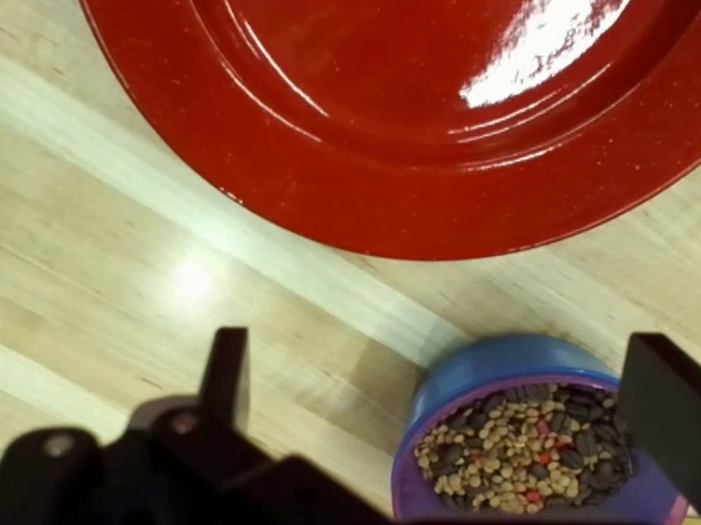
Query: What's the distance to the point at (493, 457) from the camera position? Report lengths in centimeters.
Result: 30.6cm.
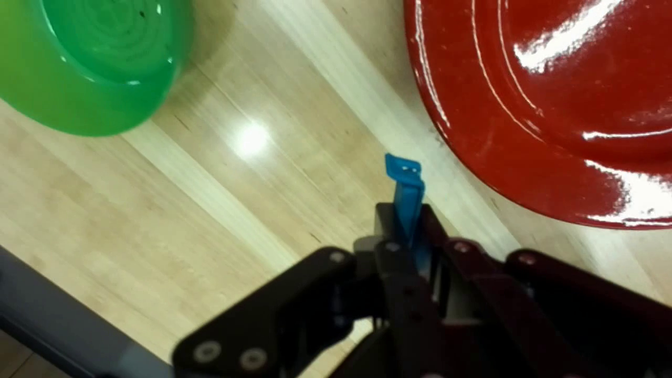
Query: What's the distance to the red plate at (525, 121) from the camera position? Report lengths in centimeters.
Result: 21.3cm.
